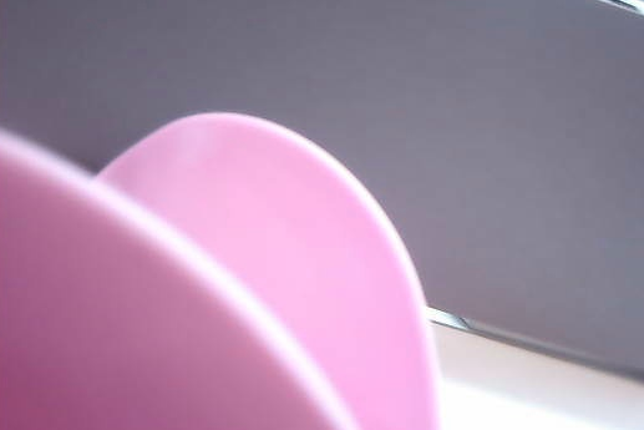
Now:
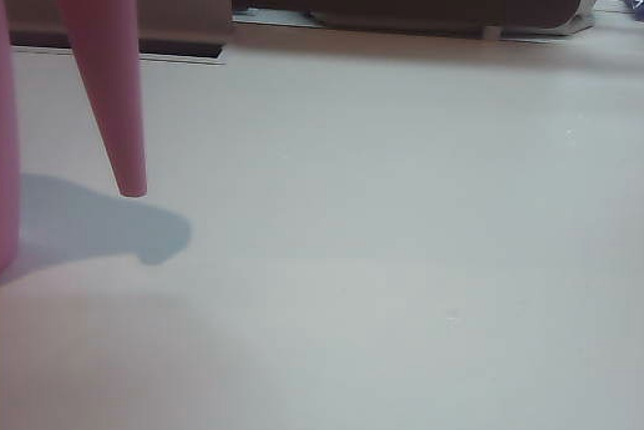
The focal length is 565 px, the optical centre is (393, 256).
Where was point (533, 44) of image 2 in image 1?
out of view
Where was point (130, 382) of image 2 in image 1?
out of view
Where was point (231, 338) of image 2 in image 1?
out of view
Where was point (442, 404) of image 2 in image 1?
out of view
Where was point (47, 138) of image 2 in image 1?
out of view
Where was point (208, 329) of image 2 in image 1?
out of view
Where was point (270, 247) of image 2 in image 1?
out of view
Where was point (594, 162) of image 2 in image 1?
out of view
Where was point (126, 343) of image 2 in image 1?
out of view
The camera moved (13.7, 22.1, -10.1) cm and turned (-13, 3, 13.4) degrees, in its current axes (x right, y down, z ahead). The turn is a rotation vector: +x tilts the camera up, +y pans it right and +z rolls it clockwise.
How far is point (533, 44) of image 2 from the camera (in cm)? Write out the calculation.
Match in image 1: out of view, so can't triangulate
Estimated depth ~ 74.8 cm
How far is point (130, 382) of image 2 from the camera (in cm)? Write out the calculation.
Match in image 1: out of view, so can't triangulate
Estimated depth ~ 26.0 cm
